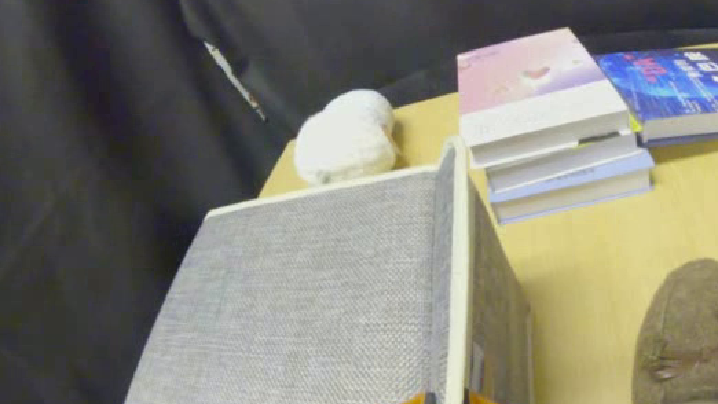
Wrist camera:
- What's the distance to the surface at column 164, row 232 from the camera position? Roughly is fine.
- 0.71 m or so.
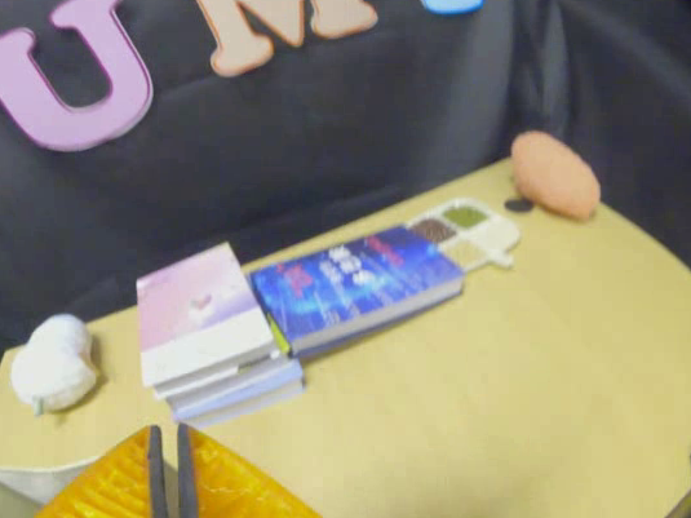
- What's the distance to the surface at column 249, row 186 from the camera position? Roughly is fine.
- 0.85 m or so.
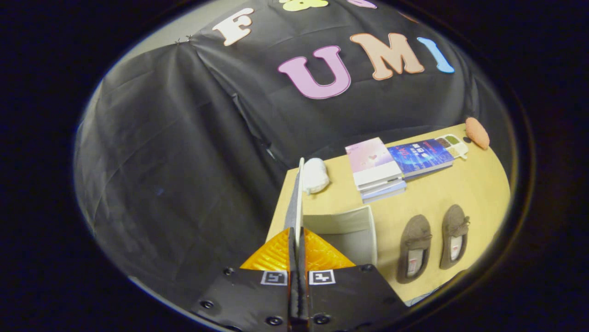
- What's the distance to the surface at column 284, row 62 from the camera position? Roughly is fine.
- 0.56 m or so.
